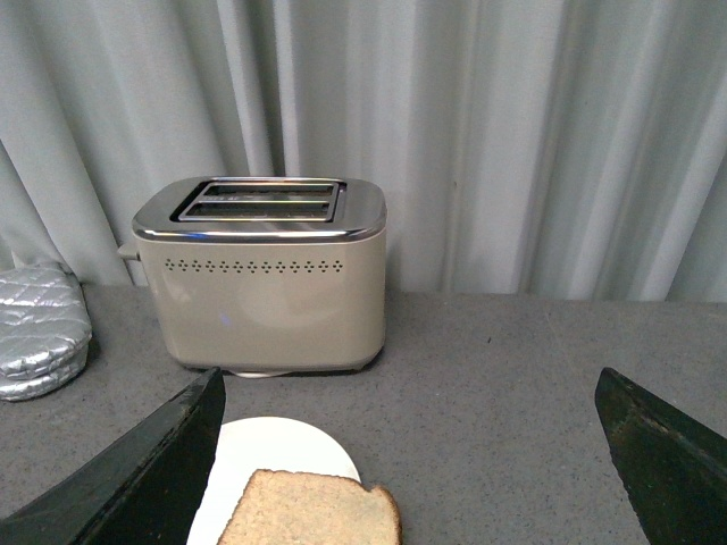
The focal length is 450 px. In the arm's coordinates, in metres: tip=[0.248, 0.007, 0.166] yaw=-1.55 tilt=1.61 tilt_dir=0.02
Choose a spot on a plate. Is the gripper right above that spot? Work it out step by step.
Plate: pixel (264, 442)
Spot straight below the gripper: below the picture
Gap right in the picture ≈ -0.109 m
Gap up in the picture ≈ 0.226 m
Picture right, in the arm's axes = (cos(yaw), sin(yaw)) = (cos(-1.55), sin(-1.55)) = (0.021, -1.000)
Picture up, in the arm's axes = (-sin(yaw), cos(yaw)) = (1.000, 0.021)
Move = gap right * picture right + gap up * picture up = -0.109 * (0.021, -1.000) + 0.226 * (1.000, 0.021) = (0.224, 0.114) m
Goal = tip + move = (0.248, 0.007) + (0.224, 0.114) = (0.472, 0.121) m
Length of the move = sqrt(0.224^2 + 0.114^2) = 0.251 m
Lined up (within 0.02 m)? 0.251 >= 0.02, so no
